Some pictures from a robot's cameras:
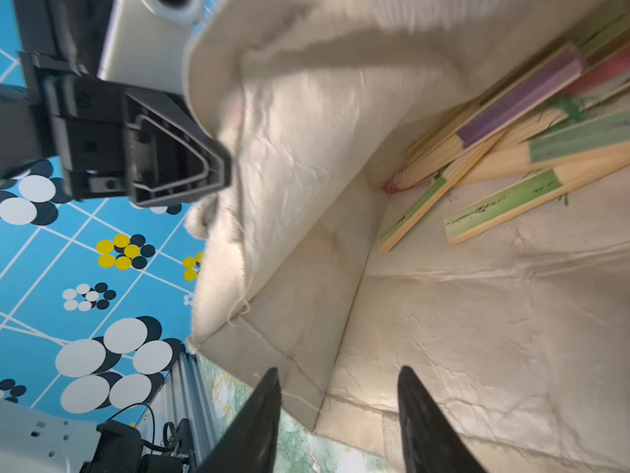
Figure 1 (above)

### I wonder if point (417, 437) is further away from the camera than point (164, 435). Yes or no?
no

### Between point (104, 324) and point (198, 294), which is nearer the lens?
point (198, 294)

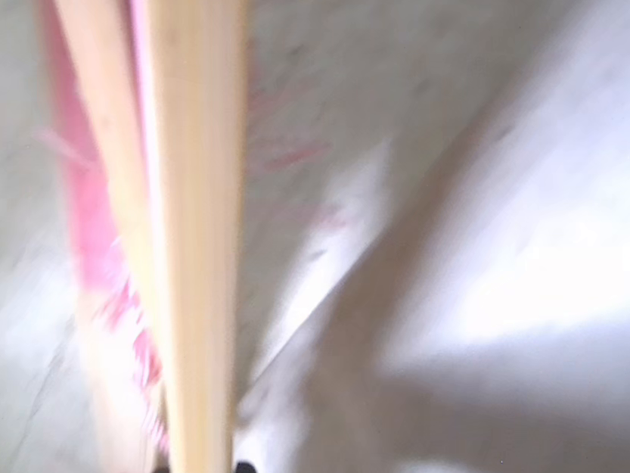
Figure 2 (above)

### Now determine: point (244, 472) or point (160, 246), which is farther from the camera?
point (244, 472)

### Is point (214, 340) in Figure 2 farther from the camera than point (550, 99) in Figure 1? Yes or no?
no

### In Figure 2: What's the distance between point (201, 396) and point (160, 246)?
2.1 cm

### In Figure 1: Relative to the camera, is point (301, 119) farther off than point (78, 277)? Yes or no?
no

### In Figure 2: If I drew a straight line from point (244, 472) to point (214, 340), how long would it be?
3.2 cm

